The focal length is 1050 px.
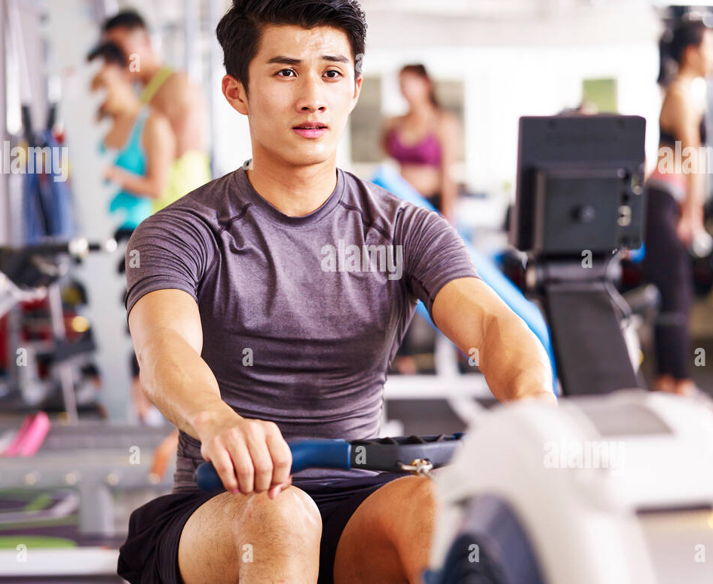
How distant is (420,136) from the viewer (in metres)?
5.36

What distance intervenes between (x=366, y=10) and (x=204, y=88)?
11.8ft

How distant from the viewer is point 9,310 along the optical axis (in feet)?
15.5

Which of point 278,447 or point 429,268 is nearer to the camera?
point 278,447

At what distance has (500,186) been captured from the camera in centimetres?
966

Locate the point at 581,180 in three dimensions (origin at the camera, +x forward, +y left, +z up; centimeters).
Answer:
(171, -37, 18)

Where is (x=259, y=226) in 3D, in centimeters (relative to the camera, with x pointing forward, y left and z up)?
(139, 13, 9)

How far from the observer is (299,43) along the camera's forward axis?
1330 mm

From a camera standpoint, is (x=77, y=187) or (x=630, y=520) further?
(x=77, y=187)

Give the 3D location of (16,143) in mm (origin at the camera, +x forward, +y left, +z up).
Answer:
(4083, 1323, 576)

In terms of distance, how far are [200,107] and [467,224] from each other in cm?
425

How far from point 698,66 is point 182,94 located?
6.23 ft

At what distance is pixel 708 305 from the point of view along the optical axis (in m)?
7.82

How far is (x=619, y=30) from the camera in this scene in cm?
953

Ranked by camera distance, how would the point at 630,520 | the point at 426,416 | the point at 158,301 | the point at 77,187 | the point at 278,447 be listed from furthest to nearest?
the point at 426,416 > the point at 77,187 > the point at 158,301 > the point at 278,447 > the point at 630,520

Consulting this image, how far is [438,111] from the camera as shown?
5.37 m

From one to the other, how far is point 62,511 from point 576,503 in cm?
297

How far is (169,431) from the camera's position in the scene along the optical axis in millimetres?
3656

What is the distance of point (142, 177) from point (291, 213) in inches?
80.2

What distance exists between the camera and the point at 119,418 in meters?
4.05

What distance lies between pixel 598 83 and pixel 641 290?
611 centimetres

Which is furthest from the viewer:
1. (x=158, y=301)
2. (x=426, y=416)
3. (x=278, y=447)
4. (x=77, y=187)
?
(x=426, y=416)

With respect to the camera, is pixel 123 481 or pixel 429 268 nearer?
pixel 429 268
